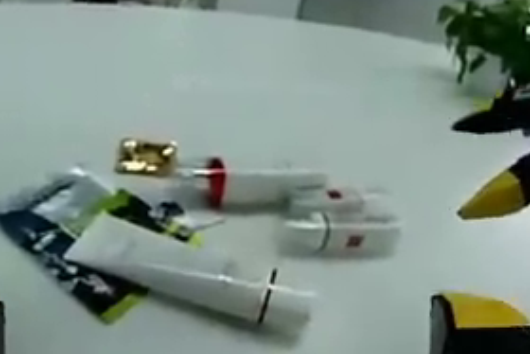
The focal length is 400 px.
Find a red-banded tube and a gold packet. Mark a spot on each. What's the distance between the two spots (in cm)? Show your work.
Red-banded tube: pixel (256, 182), depth ≈ 38.5 cm
Gold packet: pixel (146, 158), depth ≈ 44.4 cm
Difference in the image plane ≈ 11.8 cm
Depth difference = 44.4 − 38.5 = 5.9 cm
Distance = √(difference in the image plane² + depth difference²) = √(11.8² + 5.9²) = 13.2 cm
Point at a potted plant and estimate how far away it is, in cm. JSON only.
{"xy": [502, 25], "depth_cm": 83.6}
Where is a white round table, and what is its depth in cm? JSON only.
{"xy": [171, 72], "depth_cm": 69.1}
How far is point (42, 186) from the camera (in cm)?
36.3
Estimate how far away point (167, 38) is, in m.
0.87
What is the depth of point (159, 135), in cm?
49.4
